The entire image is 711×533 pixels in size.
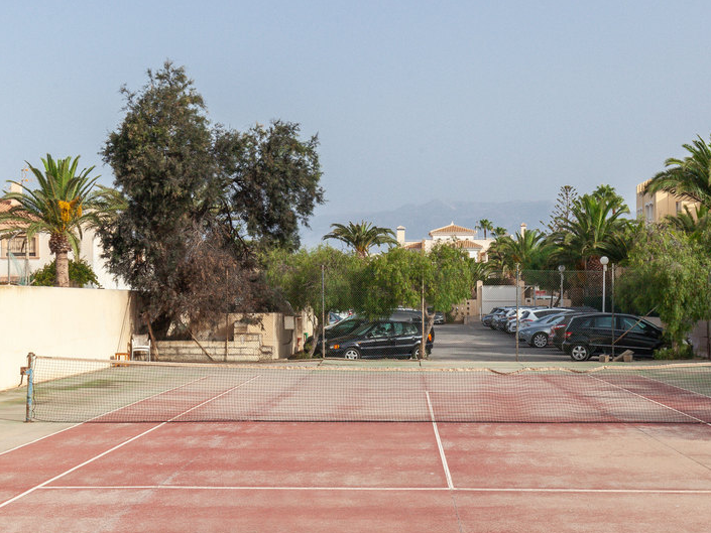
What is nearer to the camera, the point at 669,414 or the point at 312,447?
the point at 312,447

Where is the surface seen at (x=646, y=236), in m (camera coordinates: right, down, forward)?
(10.68, -1.10, 33.65)

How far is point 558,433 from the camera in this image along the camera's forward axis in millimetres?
14933

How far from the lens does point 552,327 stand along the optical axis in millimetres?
36741

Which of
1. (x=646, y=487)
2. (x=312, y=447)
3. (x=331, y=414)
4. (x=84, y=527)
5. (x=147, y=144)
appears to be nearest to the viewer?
(x=84, y=527)

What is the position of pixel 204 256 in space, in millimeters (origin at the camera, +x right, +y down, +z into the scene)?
(-4956, -323, 30014)

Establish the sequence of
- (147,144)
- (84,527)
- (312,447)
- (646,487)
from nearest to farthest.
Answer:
1. (84,527)
2. (646,487)
3. (312,447)
4. (147,144)

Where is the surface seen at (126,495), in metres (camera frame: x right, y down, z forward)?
(-2.57, 2.57, 10.20)

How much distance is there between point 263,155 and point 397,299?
7048 millimetres

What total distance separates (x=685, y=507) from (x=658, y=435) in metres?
5.22

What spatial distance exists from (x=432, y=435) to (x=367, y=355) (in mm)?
16676

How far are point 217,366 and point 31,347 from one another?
4.76 meters

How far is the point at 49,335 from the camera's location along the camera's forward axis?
24476 millimetres

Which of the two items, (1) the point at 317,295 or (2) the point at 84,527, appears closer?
(2) the point at 84,527

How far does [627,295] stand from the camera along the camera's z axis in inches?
1421

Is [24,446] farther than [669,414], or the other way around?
[669,414]

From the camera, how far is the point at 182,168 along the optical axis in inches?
1155

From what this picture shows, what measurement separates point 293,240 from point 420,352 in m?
6.50

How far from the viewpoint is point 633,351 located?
31196 millimetres

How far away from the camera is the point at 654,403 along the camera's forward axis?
18994 mm

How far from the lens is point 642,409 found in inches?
711

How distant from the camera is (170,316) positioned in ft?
103

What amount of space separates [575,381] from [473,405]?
6.37 meters
